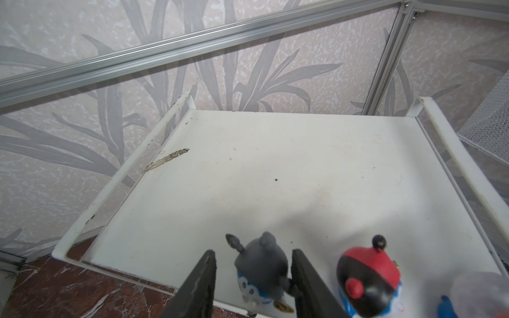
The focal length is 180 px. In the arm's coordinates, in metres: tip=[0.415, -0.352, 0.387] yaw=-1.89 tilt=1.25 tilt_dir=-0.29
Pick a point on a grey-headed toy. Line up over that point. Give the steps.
Grey-headed toy: pixel (262, 267)
Where the gripper would land: (252, 261)
Offset right in the image ≈ 0.005 m
Offset up in the image ≈ -0.005 m
Image right, in the arm's axes = (cos(yaw), sin(yaw)) = (cos(-1.89), sin(-1.89)) = (-0.314, -0.949)
Image up, in the arm's axes = (-sin(yaw), cos(yaw)) = (0.949, -0.314)
Move = offset right * image right + offset up * image up = 0.005 * (-0.314, -0.949) + (-0.005) * (0.949, -0.314) = (-0.006, -0.003) m
New position = tip + move = (0.415, -0.352) + (-0.006, -0.003) = (0.409, -0.355) m
Length of the move = sqrt((-0.006)^2 + (-0.003)^2) = 0.007 m
Lined up before the move (within 0.02 m)? 0.007 < 0.02, so yes
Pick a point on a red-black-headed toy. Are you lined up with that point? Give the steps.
Red-black-headed toy: pixel (368, 275)
Where the gripper would land: (252, 261)
Offset right in the image ≈ 0.053 m
Offset up in the image ≈ -0.010 m
Image right, in the arm's axes = (cos(yaw), sin(yaw)) = (cos(-1.89), sin(-1.89)) = (-0.314, -0.949)
Image up, in the arm's axes = (-sin(yaw), cos(yaw)) = (0.949, -0.314)
Move = offset right * image right + offset up * image up = 0.053 * (-0.314, -0.949) + (-0.010) * (0.949, -0.314) = (-0.026, -0.047) m
New position = tip + move = (0.415, -0.352) + (-0.026, -0.047) = (0.389, -0.399) m
Length of the move = sqrt((-0.026)^2 + (-0.047)^2) = 0.054 m
Lined up (within 0.02 m)? 0.054 >= 0.02, so no
